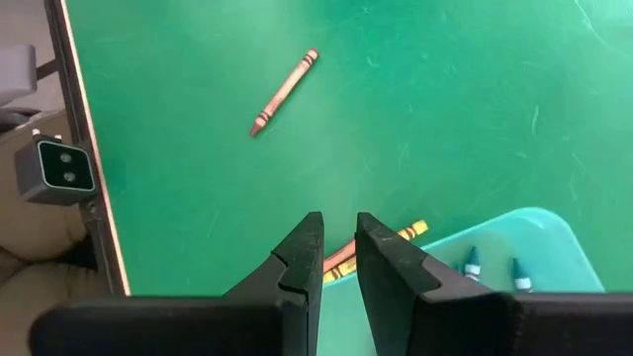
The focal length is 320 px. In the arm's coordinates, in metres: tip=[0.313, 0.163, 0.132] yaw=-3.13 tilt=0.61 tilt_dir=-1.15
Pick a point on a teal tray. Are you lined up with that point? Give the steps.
Teal tray: at (528, 235)
Going straight down, the gripper lands at: (378, 235)
Gap right in the picture ≈ 0.100 m
Gap up in the picture ≈ -0.001 m
Picture right, in the arm's axes = (cos(yaw), sin(yaw)) = (cos(-3.13), sin(-3.13)) = (-1.000, -0.012)
Picture up, in the arm's axes = (-sin(yaw), cos(yaw)) = (0.012, -1.000)
Move = gap right × picture right + gap up × picture up = 0.100 × (-1.000, -0.012) + (-0.001) × (0.012, -1.000) = (-0.100, 0.000) m
Target = tip + move = (0.313, 0.163) + (-0.100, 0.000) = (0.213, 0.163) m
Distance to move = √((-0.100)² + 0.000²) = 0.100 m
Lined up (within 0.02 m)? 0.100 ≥ 0.02, so no
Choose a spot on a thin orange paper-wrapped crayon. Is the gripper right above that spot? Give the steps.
Thin orange paper-wrapped crayon: at (311, 55)
Going straight down, the gripper lands at: (378, 235)
Gap right in the picture ≈ -0.049 m
Gap up in the picture ≈ 0.150 m
Picture right, in the arm's axes = (cos(yaw), sin(yaw)) = (cos(-3.13), sin(-3.13)) = (-1.000, -0.012)
Picture up, in the arm's axes = (-sin(yaw), cos(yaw)) = (0.012, -1.000)
Move = gap right × picture right + gap up × picture up = -0.049 × (-1.000, -0.012) + 0.150 × (0.012, -1.000) = (0.051, -0.149) m
Target = tip + move = (0.313, 0.163) + (0.051, -0.149) = (0.364, 0.014) m
Distance to move = √(0.051² + (-0.149)²) = 0.157 m
Lined up (within 0.02 m)? 0.157 ≥ 0.02, so no
